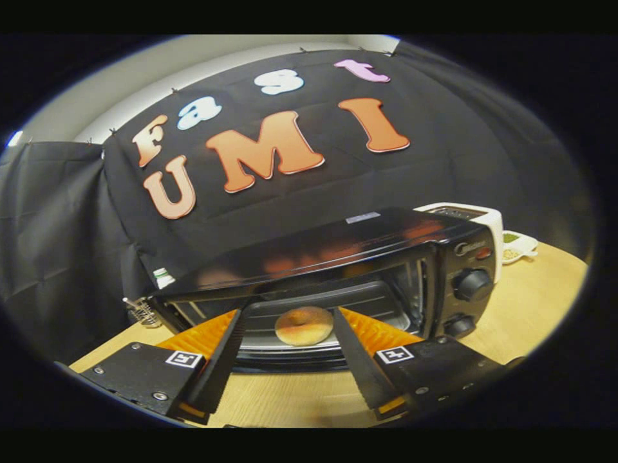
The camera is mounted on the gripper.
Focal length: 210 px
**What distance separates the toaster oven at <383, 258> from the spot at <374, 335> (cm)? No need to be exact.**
7 centimetres

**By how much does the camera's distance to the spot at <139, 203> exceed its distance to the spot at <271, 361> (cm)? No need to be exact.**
63 centimetres

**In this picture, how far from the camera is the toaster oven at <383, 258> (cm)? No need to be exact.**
15 centimetres

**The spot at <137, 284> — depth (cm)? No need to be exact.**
88 centimetres

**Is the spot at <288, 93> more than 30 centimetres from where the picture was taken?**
yes

